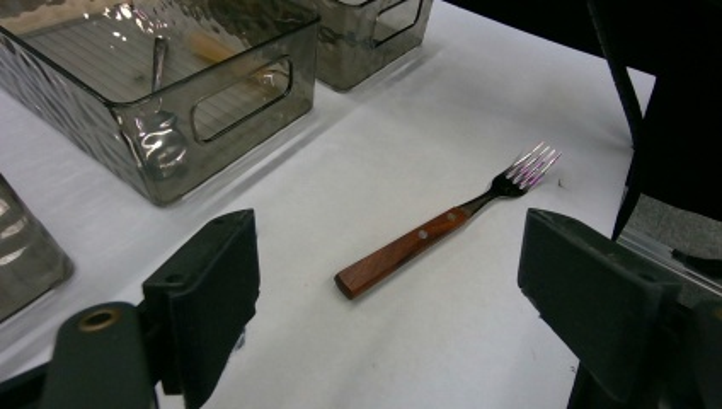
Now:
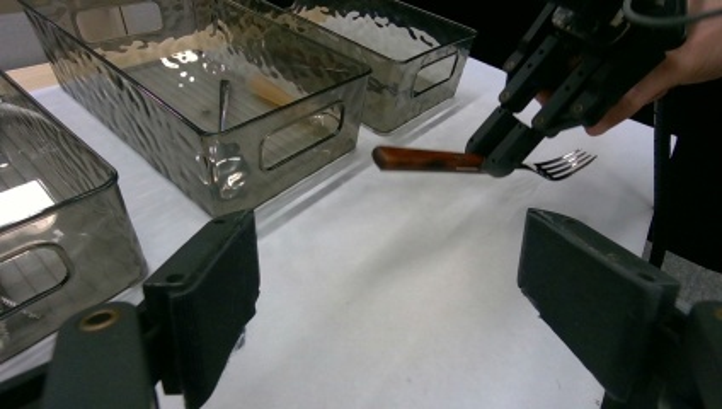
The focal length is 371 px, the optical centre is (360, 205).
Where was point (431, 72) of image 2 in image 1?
[394, 17]
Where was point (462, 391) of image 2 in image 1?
[431, 371]
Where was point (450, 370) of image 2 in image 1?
[418, 350]
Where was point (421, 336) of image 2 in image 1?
[387, 315]
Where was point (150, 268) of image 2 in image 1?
[77, 265]
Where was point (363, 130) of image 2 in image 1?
[320, 87]
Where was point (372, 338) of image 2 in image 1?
[333, 322]
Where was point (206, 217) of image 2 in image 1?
[142, 200]
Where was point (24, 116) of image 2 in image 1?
out of view
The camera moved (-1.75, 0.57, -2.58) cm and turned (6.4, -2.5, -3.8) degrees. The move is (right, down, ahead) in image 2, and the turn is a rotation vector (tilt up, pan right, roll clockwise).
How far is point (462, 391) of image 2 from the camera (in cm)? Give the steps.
Match in image 1: (431, 371)
Lens distortion: small
With the camera's turn undone = (431, 371) rotated by (-6.4, 2.5, 3.8) degrees = (439, 431)
Disparity in y = 431 - 391 = 40 px
Pixels from centre = 431 - 205 = 226 px
Depth = (focal length · move down - pixels from centre · move ahead) / disparity = (371 · 0.57 - 226 · (-2.58)) / 40 = (211.47 - (-583.08)) / 40 = 794.55 / 40 = 19.9 cm
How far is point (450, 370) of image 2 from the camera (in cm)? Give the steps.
Match in image 1: (418, 350)
Lens distortion: small
With the camera's turn undone = (418, 350) rotated by (-6.4, 2.5, 3.8) degrees = (426, 406)
Disparity in y = 406 - 370 = 36 px
Pixels from centre = 406 - 205 = 201 px
Depth = (focal length · move down - pixels from centre · move ahead) / disparity = (371 · 0.57 - 201 · (-2.58)) / 36 = (211.47 - (-518.58)) / 36 = 730.05 / 36 = 20.3 cm
